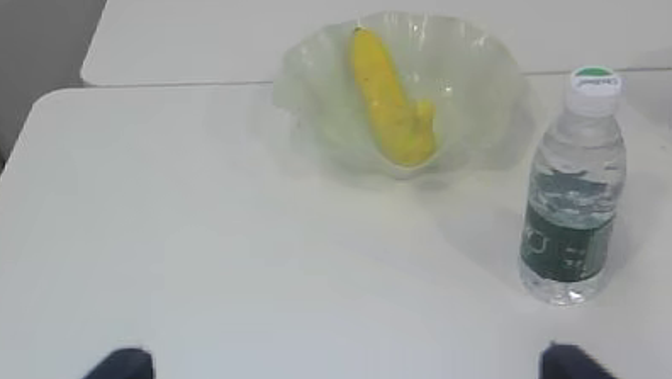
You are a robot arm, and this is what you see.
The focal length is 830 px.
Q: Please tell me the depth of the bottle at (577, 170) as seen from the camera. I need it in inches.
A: around 20.8 in
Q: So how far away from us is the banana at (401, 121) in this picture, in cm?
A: around 69.0 cm
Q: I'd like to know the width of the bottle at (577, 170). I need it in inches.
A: around 2.2 in
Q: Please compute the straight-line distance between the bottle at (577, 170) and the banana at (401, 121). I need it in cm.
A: around 19.4 cm
